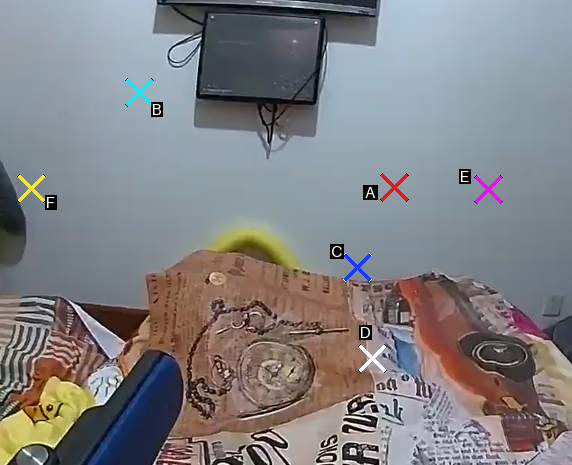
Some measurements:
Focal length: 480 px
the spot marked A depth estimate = 1.63 metres
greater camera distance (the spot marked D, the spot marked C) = the spot marked C
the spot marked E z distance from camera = 1.63 metres
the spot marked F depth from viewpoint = 1.63 metres
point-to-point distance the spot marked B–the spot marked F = 0.56 metres
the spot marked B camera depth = 1.56 metres
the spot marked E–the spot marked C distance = 0.56 metres
